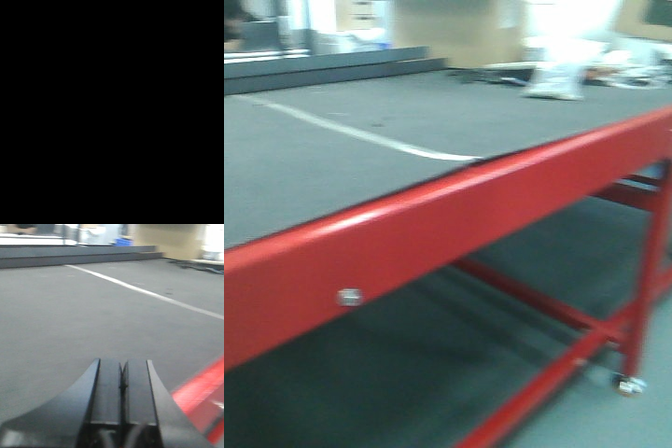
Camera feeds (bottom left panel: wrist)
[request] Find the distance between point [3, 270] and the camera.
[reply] 916mm
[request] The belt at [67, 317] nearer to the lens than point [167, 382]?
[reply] No
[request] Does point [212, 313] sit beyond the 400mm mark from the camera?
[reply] Yes
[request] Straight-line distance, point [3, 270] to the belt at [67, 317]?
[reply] 531mm
